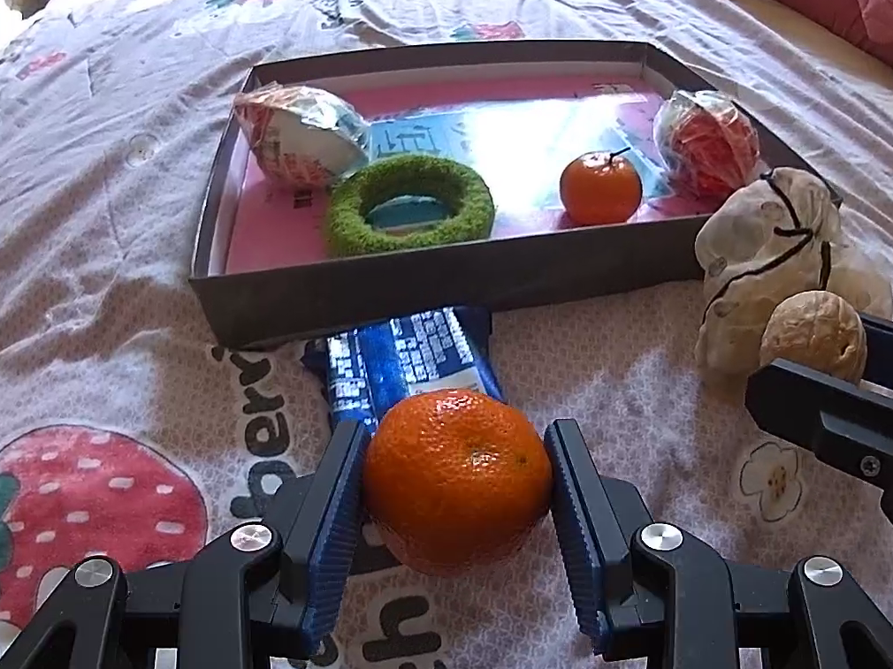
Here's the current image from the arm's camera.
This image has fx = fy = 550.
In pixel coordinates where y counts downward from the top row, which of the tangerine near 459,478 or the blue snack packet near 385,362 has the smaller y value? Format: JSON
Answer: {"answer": "the blue snack packet"}
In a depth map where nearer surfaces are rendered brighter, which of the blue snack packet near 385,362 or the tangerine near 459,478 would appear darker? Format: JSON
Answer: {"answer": "the blue snack packet"}
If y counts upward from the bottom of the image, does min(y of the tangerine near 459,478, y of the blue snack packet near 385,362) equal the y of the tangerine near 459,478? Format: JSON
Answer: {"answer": "yes"}
